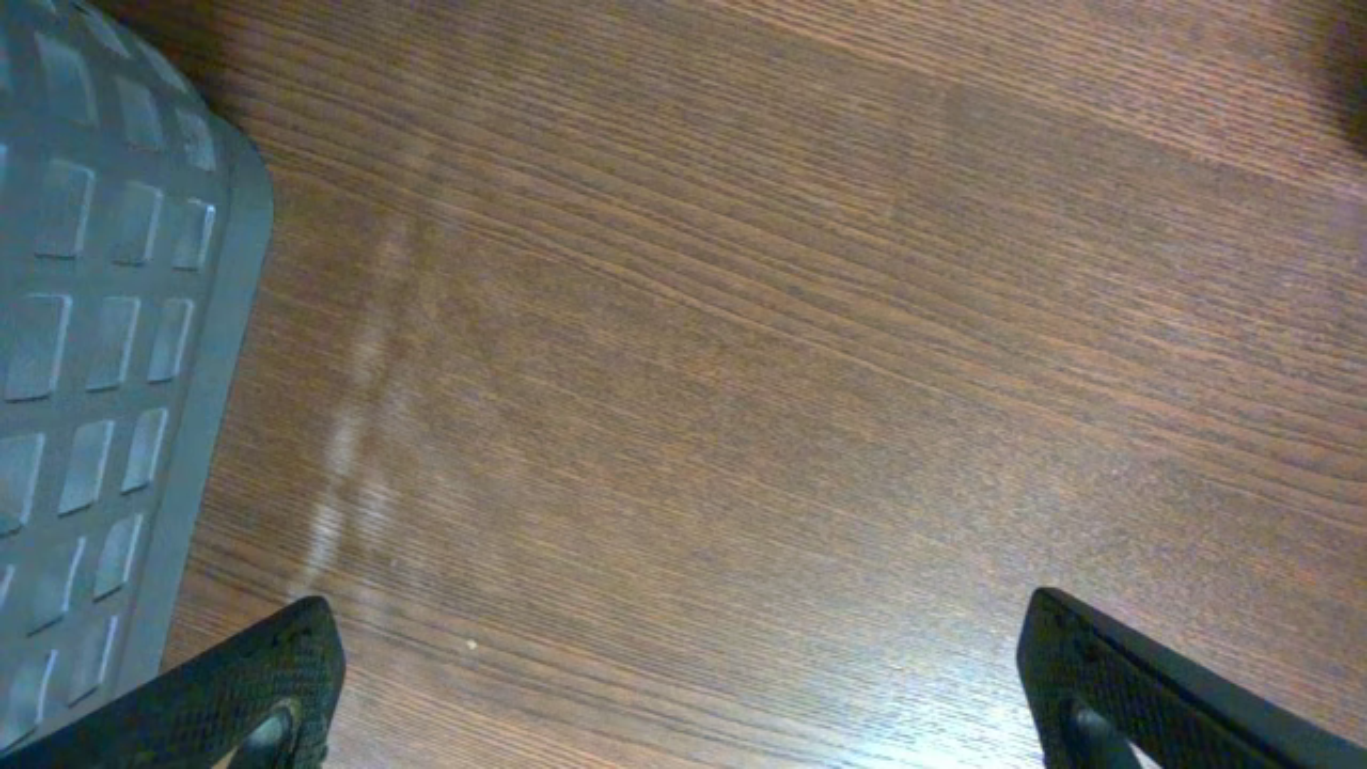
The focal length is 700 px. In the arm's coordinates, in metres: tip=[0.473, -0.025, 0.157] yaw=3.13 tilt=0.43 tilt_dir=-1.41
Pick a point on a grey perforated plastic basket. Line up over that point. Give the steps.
Grey perforated plastic basket: pixel (97, 321)
Going straight down, the gripper lands at: (714, 461)
Error right in the image ≈ -0.163 m
Error up in the image ≈ 0.046 m
Image right, in the arm's axes = (cos(yaw), sin(yaw)) = (cos(3.13), sin(3.13)) = (-1.000, 0.012)
Image up, in the arm's axes = (-sin(yaw), cos(yaw)) = (-0.012, -1.000)
Move = error right × image right + error up × image up = -0.163 × (-1.000, 0.012) + 0.046 × (-0.012, -1.000) = (0.162, -0.048) m
Goal = tip + move = (0.473, -0.025) + (0.162, -0.048) = (0.635, -0.073) m
Distance to move = √(0.162² + (-0.048)²) = 0.169 m
Lined up to begin with (within 0.02 m)? 0.169 ≥ 0.02, so no
